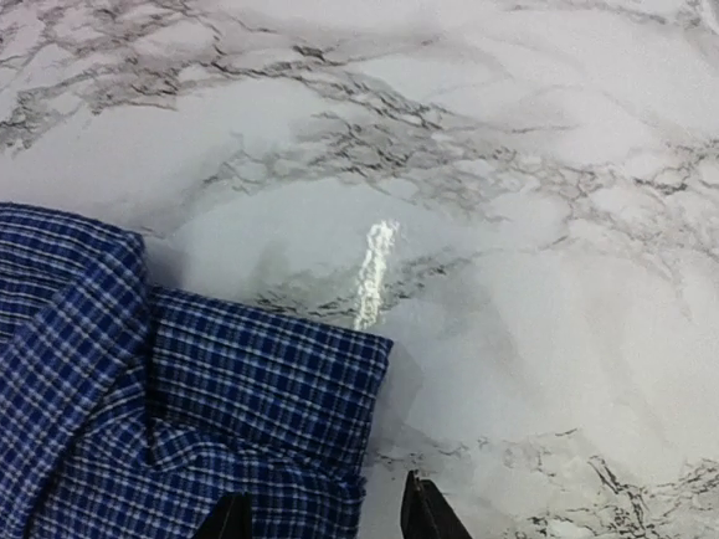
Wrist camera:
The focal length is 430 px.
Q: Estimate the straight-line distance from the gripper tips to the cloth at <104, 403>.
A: ~7.0 cm
